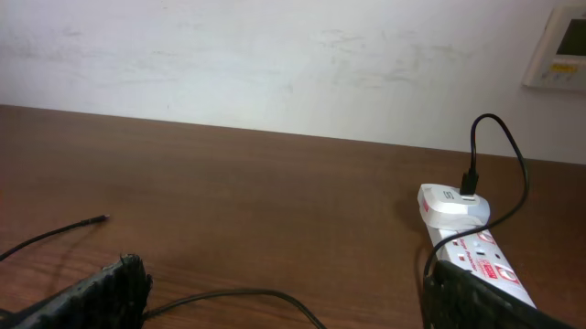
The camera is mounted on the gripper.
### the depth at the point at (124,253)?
32.3 cm.

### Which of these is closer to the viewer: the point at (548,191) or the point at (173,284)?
The point at (173,284).

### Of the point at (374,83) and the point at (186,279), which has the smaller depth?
The point at (186,279).

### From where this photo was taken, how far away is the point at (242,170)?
49.5 cm.

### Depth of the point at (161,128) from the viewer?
63.6 cm.

